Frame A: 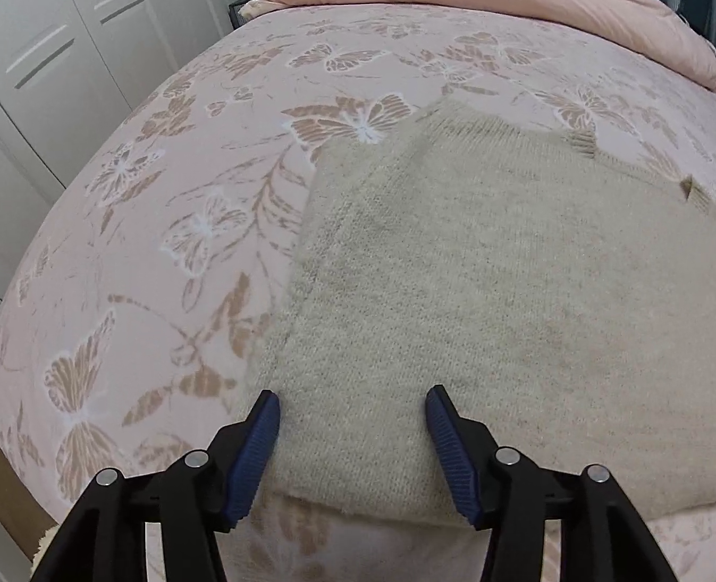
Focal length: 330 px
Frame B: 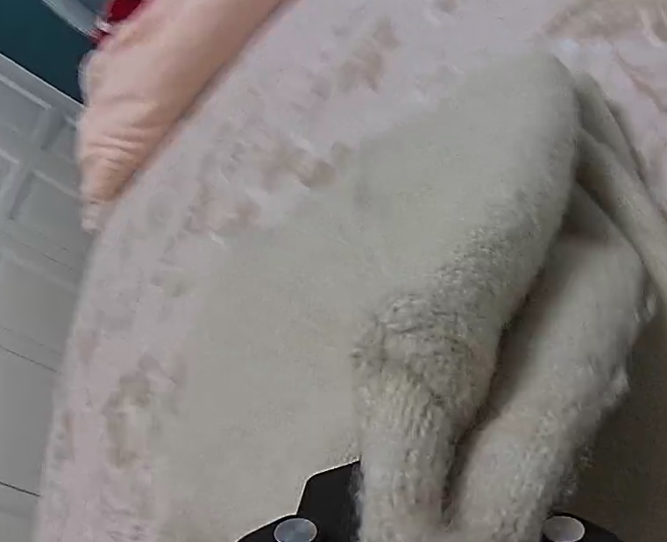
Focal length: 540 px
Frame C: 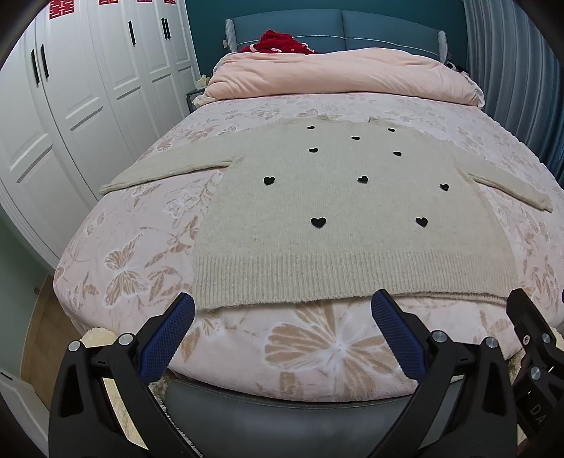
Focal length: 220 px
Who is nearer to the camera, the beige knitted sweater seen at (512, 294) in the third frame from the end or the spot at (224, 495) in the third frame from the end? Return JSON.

{"estimate": "spot at (224, 495) in the third frame from the end"}

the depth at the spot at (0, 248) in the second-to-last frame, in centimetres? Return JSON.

{"estimate_cm": 156.7}

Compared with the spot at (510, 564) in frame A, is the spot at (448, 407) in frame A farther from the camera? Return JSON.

{"estimate": true}

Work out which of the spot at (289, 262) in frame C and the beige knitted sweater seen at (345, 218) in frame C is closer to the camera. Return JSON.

{"estimate": "spot at (289, 262) in frame C"}

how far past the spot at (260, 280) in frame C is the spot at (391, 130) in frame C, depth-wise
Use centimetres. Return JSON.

{"estimate_cm": 25.5}

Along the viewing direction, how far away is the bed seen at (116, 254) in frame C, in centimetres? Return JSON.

{"estimate_cm": 29.2}

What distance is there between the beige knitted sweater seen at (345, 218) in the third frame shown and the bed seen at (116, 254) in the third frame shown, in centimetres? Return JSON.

{"estimate_cm": 37.4}

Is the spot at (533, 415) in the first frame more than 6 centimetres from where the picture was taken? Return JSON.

{"estimate": true}

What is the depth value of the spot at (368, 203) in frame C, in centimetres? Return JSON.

{"estimate_cm": 30.2}

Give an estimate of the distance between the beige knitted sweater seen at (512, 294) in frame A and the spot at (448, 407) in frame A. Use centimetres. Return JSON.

{"estimate_cm": 6.5}

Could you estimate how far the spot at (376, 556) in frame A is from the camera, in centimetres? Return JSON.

{"estimate_cm": 10.6}

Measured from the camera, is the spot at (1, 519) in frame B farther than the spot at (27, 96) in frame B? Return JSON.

{"estimate": false}

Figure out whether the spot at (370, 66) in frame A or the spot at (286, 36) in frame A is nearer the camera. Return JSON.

{"estimate": "spot at (370, 66) in frame A"}

